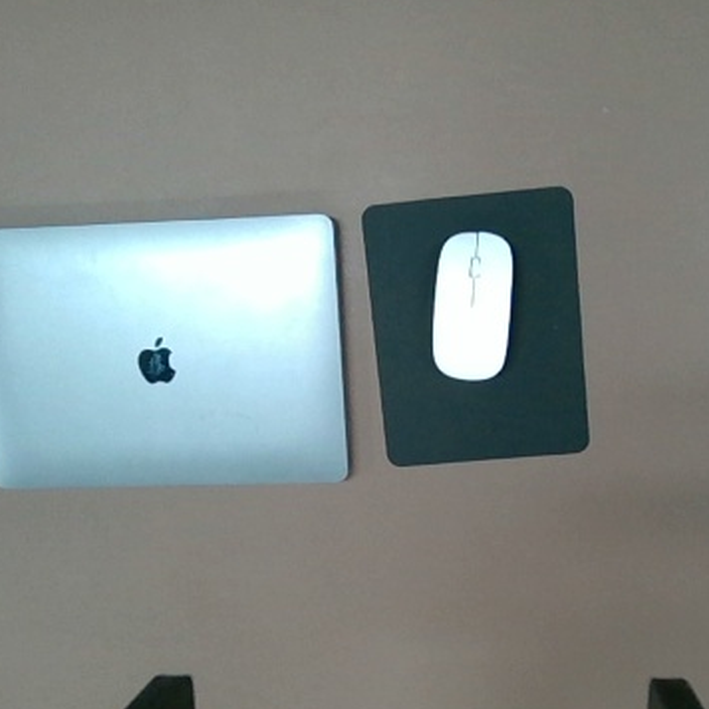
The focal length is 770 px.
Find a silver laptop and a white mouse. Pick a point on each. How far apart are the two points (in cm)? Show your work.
Silver laptop: pixel (151, 354), depth: about 62.1 cm
White mouse: pixel (473, 271), depth: about 58.3 cm
Difference in the image plane: about 26.7 cm
Depth difference = 62.1 - 58.3 = 3.8 cm
Total distance = sqrt(difference in the image plane^2 + depth difference^2) = sqrt(26.7^2 + 3.8^2) = 27.0 cm
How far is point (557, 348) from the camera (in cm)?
61.1
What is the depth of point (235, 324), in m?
0.613
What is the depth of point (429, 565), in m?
0.646
